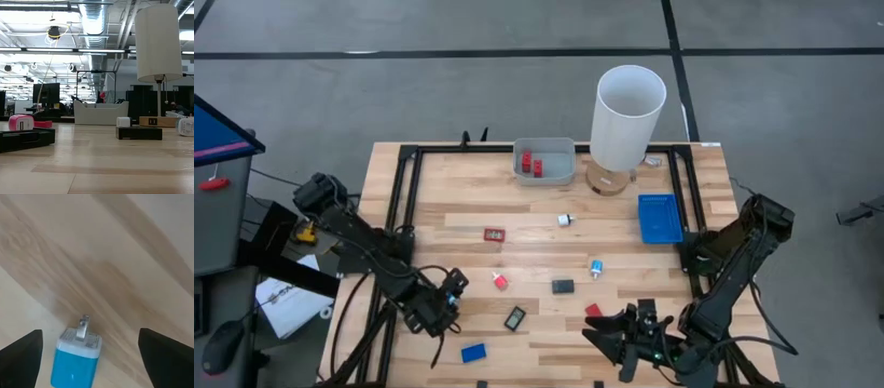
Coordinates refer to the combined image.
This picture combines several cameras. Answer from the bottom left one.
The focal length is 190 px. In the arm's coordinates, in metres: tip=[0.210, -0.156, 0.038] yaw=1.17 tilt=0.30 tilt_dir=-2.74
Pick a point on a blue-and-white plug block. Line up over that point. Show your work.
Blue-and-white plug block: at (75, 361)
Where the gripper would land: (103, 314)
Offset right in the picture ≈ -0.019 m
Offset up in the picture ≈ -0.032 m
Picture right, in the arm's axes = (cos(yaw), sin(yaw)) = (cos(1.17), sin(1.17)) = (0.390, 0.921)
Picture up, in the arm's axes = (-sin(yaw), cos(yaw)) = (-0.921, 0.390)
Move = offset right × picture right + offset up × picture up = -0.019 × (0.390, 0.921) + (-0.032) × (-0.921, 0.390) = (0.022, -0.030) m
Target = tip + move = (0.210, -0.156) + (0.022, -0.030) = (0.232, -0.186) m
Length of the move = √(0.022² + (-0.030)²) = 0.037 m
Lined up to begin with (within 0.02 m)? 0.037 ≥ 0.02, so no
